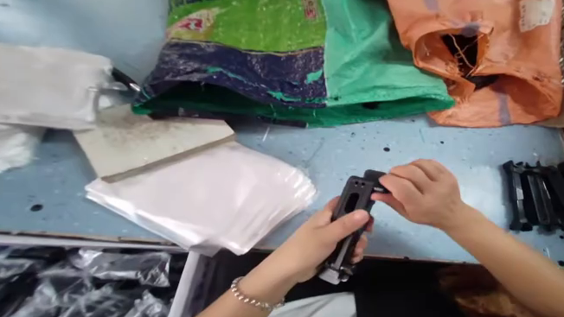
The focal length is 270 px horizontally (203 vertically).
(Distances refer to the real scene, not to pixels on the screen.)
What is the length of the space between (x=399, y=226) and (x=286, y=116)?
0.320m

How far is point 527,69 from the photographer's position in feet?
1.547

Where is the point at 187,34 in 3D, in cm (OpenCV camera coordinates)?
(-14.9, -27.7, 54.0)

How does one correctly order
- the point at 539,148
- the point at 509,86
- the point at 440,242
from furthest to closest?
the point at 509,86
the point at 539,148
the point at 440,242

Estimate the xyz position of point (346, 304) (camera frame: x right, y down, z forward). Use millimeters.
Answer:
(97, 294, 395)

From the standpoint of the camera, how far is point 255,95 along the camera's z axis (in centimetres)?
42.2

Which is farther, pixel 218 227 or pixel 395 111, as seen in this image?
pixel 395 111

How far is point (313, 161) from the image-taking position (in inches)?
18.87

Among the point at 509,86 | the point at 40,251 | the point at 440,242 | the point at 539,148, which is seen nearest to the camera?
the point at 440,242

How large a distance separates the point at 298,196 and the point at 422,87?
0.323 m

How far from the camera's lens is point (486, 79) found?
0.516 meters

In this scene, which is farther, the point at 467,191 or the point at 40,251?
the point at 40,251

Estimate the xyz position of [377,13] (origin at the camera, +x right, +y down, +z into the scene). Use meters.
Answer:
(0.184, -0.376, 0.517)

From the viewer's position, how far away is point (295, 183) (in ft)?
1.458

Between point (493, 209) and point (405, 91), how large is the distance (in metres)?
0.318

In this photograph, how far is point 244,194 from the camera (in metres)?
0.442

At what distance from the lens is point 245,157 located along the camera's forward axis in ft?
1.552

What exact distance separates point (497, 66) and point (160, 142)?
68.9 centimetres

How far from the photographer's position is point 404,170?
257 millimetres

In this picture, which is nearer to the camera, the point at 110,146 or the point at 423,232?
the point at 423,232

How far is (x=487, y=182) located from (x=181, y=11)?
0.746m

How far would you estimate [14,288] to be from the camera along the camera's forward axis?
784 mm

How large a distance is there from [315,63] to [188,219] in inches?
14.74
